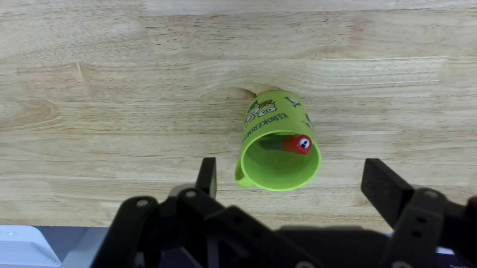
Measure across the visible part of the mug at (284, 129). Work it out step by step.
Actual span ≈ 12.2 cm
Edges: (273, 190), (291, 93)
Span in the image = √((291 − 273)² + (190 − 93)²) = 99 px
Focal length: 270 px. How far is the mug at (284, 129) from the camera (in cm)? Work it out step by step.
Distance from the camera = focal length × actual span / span in the image = 270 × 12.2 / 99 = 33.3 cm
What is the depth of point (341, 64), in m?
0.327
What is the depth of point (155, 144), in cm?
41.4
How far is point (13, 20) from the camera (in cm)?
32.0
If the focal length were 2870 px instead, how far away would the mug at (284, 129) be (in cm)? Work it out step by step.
Distance from the camera = focal length × actual span / span in the image = 2870 × 12.2 / 99 = 353.7 cm
